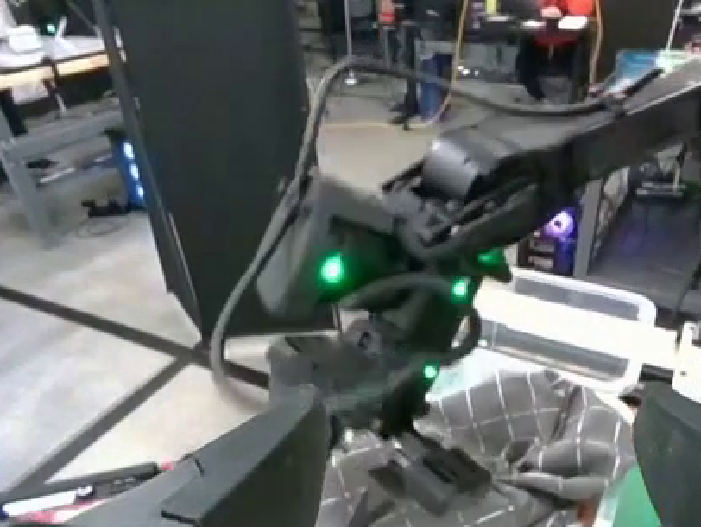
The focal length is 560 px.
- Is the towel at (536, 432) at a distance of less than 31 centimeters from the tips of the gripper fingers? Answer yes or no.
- No.
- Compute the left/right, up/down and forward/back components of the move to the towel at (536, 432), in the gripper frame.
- 9.1 centimeters to the right, 23.0 centimeters down, 36.7 centimeters forward.
